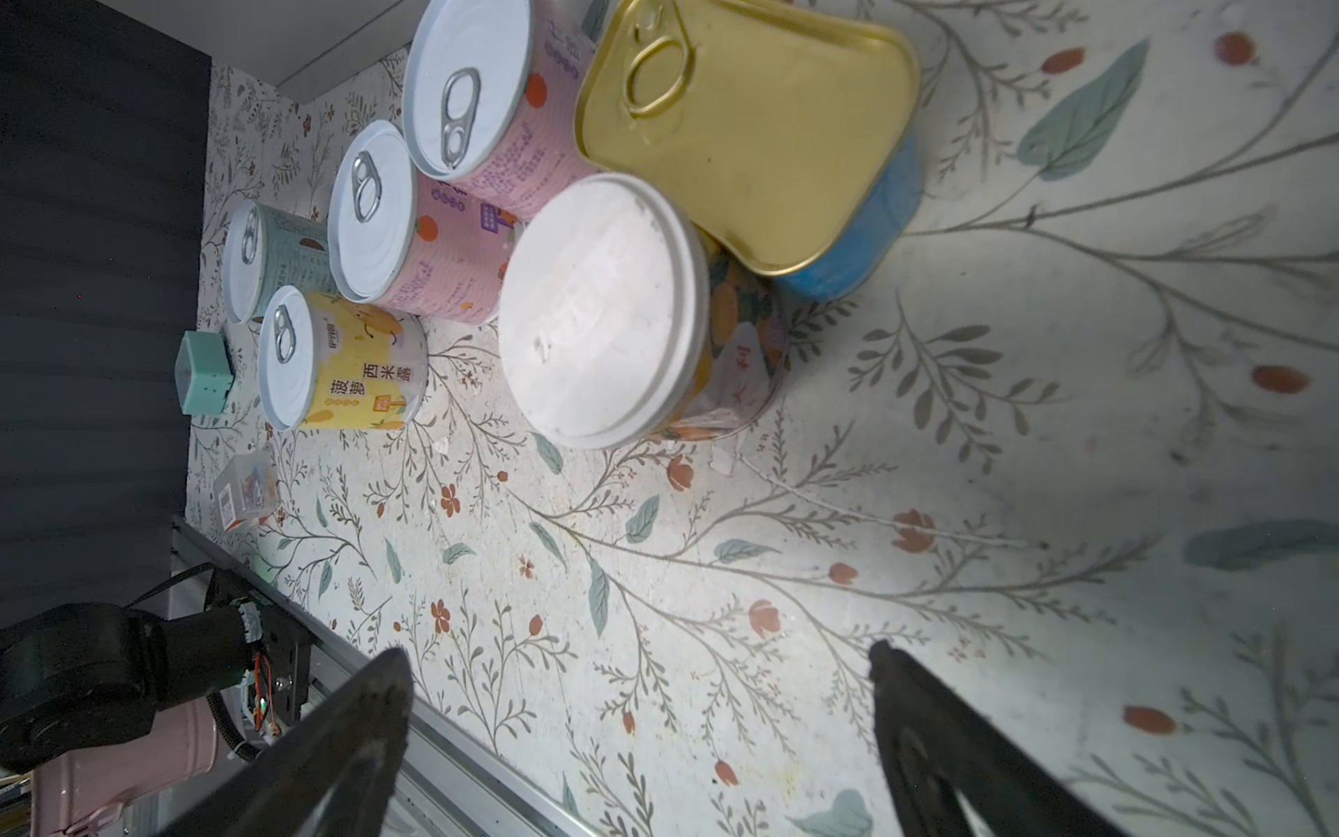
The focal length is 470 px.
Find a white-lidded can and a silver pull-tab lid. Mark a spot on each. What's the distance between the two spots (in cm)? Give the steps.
White-lidded can: pixel (639, 323), depth ≈ 10.8 cm
Silver pull-tab lid: pixel (457, 126), depth ≈ 17.5 cm
Difference in the image plane ≈ 10.5 cm
Depth difference = 17.5 - 10.8 = 6.7 cm
Distance = sqrt(difference in the image plane^2 + depth difference^2) = sqrt(10.5^2 + 6.7^2) = 12.5 cm
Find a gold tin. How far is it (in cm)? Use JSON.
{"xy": [750, 102], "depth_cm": 12.2}
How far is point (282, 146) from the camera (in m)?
0.427
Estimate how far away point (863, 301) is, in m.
0.150
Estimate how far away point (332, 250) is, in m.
0.229
